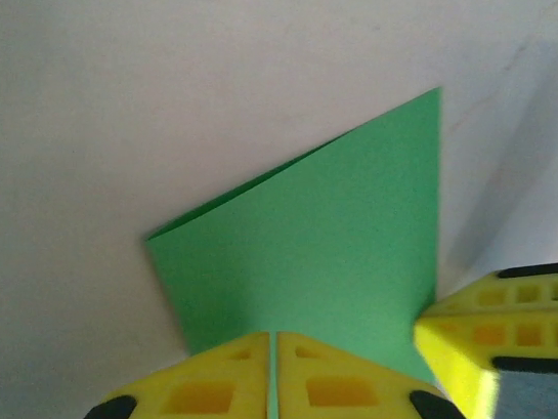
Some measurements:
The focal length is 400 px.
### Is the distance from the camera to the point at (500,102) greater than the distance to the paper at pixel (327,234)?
Yes

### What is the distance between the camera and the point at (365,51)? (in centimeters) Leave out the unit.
10.1

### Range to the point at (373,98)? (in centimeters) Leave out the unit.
10.8

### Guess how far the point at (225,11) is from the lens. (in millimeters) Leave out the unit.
75

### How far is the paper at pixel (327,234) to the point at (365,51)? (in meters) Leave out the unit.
0.049

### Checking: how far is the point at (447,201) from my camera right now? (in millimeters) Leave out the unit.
150

